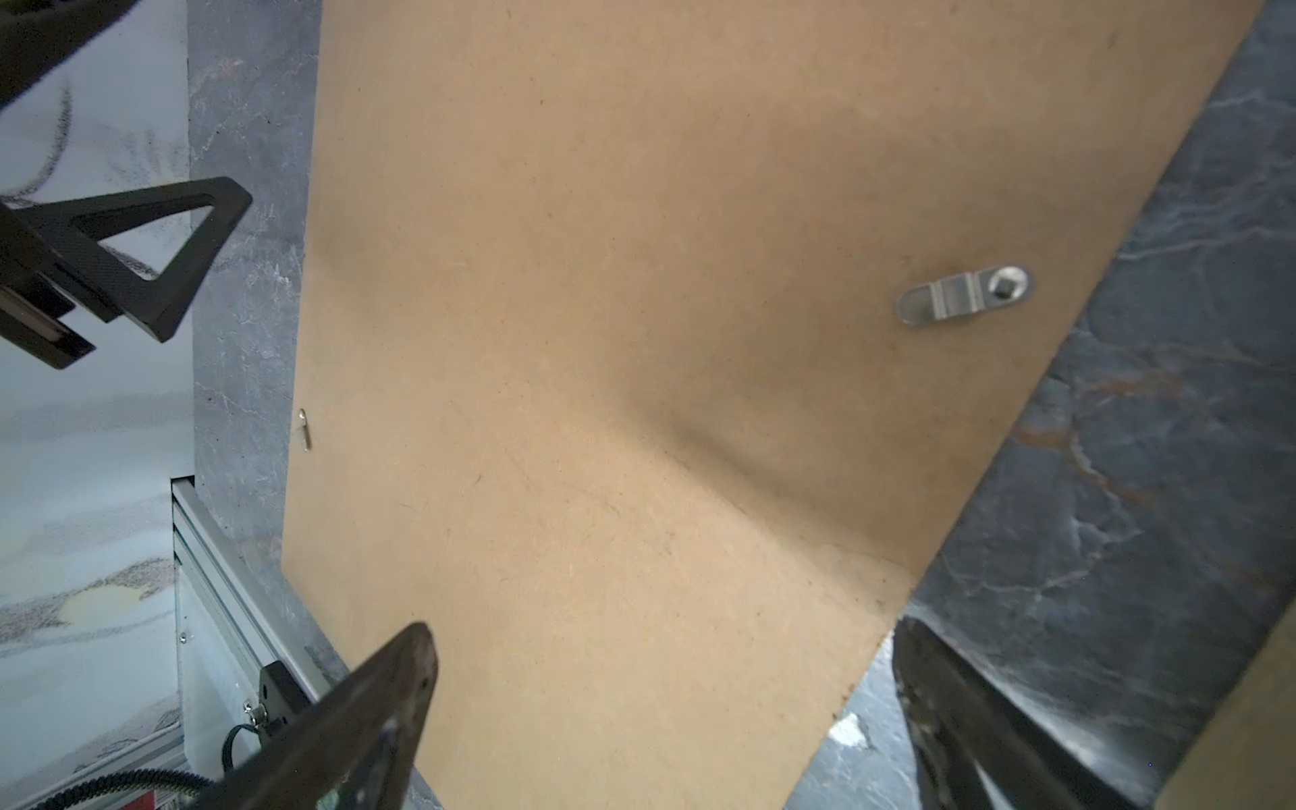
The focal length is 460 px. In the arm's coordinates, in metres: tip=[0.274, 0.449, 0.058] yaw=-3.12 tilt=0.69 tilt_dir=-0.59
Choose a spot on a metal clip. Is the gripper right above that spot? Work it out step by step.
Metal clip: at (992, 288)
Spot straight below the gripper: (738, 569)
Offset right in the picture ≈ 0.054 m
Offset up in the picture ≈ 0.069 m
Picture right, in the arm's axes = (cos(yaw), sin(yaw)) = (cos(-3.12), sin(-3.12)) = (-1.000, -0.022)
Picture up, in the arm's axes = (-sin(yaw), cos(yaw)) = (0.022, -1.000)
Move = offset right · picture right + offset up · picture up = 0.054 · (-1.000, -0.022) + 0.069 · (0.022, -1.000) = (-0.052, -0.070) m
Target = tip + move = (0.274, 0.449) + (-0.052, -0.070) = (0.222, 0.379) m
Distance to move = √((-0.052)² + (-0.070)²) = 0.087 m
Lined up (within 0.02 m)? 0.087 ≥ 0.02, so no
